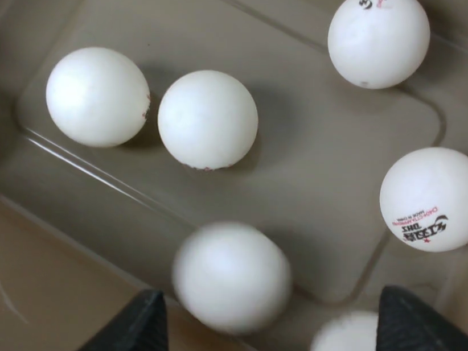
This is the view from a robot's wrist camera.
Jaw opening for the blurred ball? Reply in plain English. The blurred ball measures 4.4 cm across.
